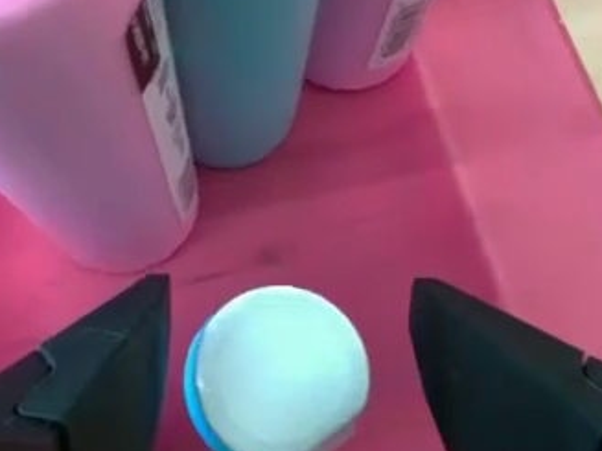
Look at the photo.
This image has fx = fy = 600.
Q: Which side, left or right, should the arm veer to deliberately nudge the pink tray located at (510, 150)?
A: Right
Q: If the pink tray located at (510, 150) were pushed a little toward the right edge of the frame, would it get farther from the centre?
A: Yes
